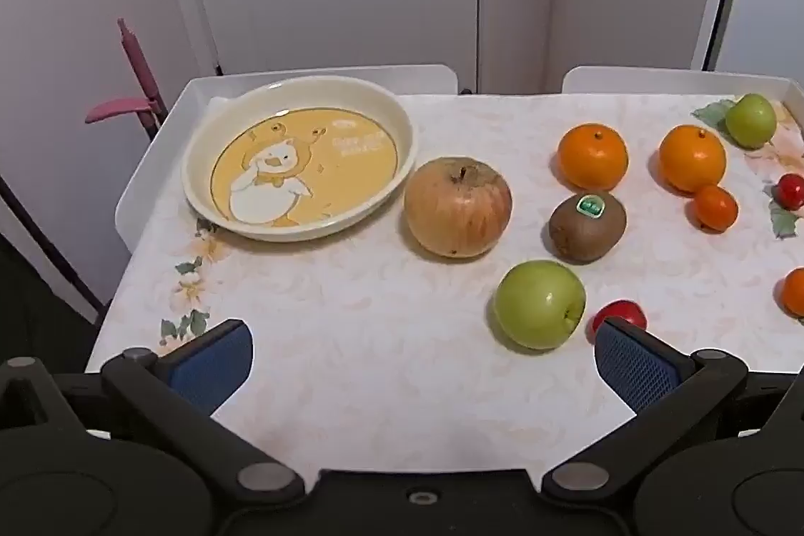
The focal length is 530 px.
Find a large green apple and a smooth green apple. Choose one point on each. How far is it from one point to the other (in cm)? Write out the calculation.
Large green apple: pixel (539, 299), depth: about 30.3 cm
Smooth green apple: pixel (750, 121), depth: about 43.4 cm
Gap in the image plane: about 27.6 cm
Depth gap = 43.4 - 30.3 = 13.1 cm
Straight-line distance = sqrt(gap in the image plane^2 + depth gap^2) = sqrt(27.6^2 + 13.1^2) = 30.6 cm
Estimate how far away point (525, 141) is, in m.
0.468
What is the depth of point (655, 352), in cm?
11.2
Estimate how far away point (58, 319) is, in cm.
30.5
